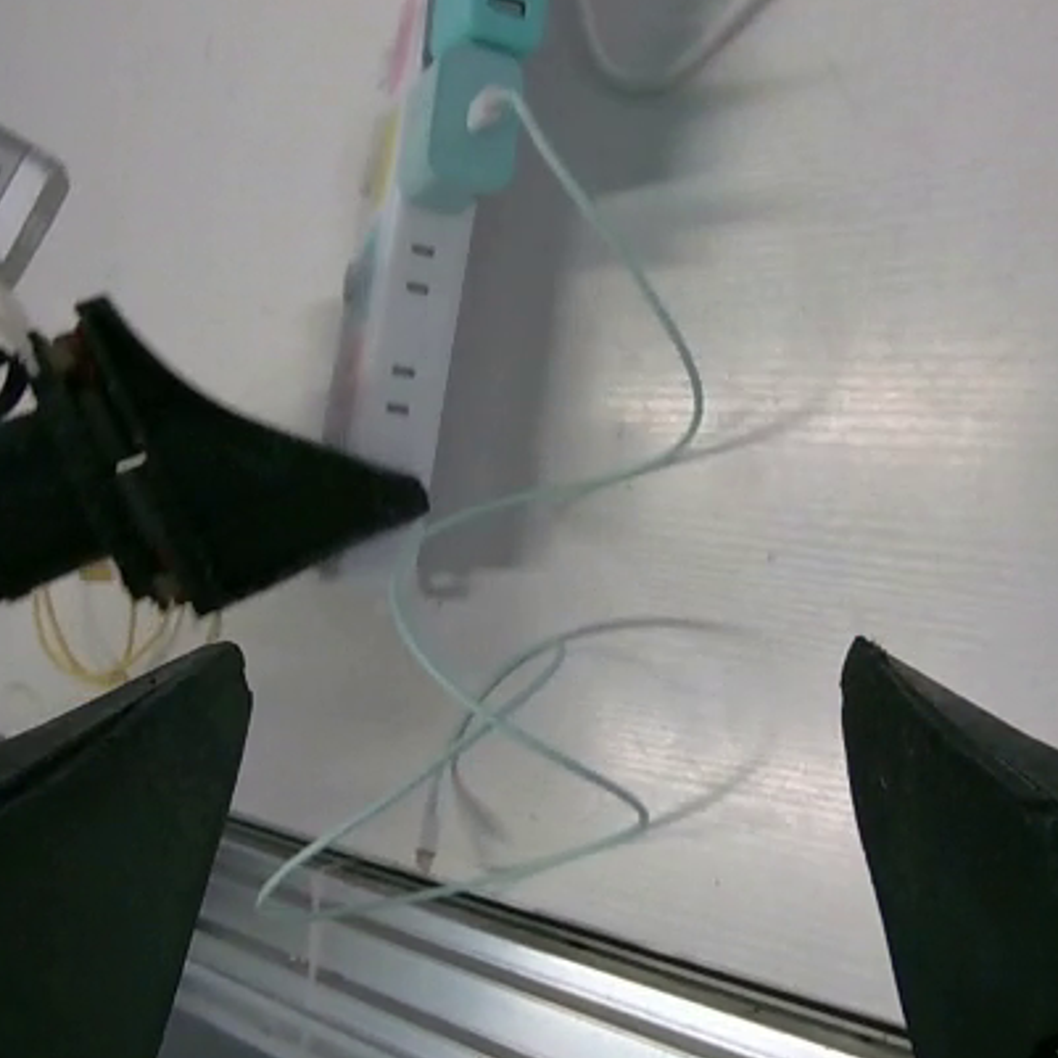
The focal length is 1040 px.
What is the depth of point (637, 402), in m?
0.370
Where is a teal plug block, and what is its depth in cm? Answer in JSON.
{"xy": [452, 164], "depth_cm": 32.3}
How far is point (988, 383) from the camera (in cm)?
29.9
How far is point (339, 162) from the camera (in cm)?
46.7
